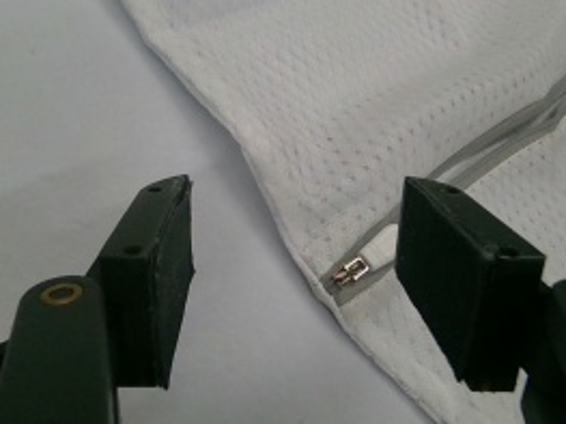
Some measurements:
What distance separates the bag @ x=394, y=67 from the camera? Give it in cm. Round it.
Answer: 20
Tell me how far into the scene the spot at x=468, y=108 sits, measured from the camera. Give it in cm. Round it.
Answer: 20
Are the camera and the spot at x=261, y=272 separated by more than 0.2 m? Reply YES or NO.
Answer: NO
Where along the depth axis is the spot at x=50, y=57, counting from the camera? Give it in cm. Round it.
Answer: 15
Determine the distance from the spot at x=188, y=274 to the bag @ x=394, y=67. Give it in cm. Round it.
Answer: 15
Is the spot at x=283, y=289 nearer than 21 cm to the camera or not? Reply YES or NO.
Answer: YES
